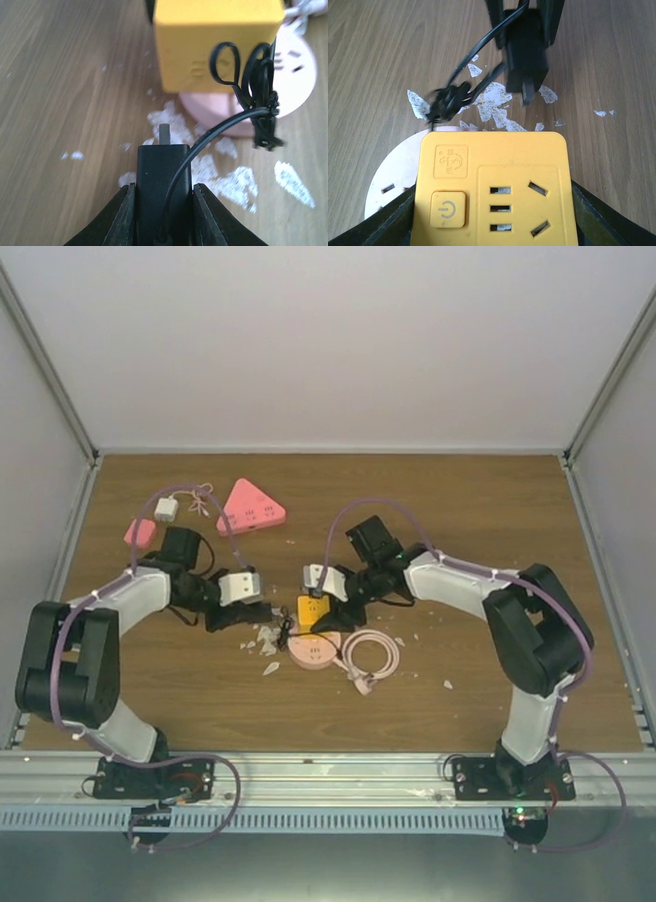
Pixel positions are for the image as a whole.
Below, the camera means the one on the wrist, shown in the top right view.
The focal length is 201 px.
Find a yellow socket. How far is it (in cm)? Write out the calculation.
Pixel: (494, 190)
Endpoints: (416, 188), (571, 188)
Size in the image = 571 - 416 = 155 px
Physical size: about 5.8 cm
Distance = focal length * physical size / size in the image = 201 * 5.8 / 155 = 7.5 cm
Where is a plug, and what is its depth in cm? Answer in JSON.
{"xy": [527, 51], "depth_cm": 12.5}
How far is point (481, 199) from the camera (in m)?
0.073
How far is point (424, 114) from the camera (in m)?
0.183
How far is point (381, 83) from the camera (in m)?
0.197
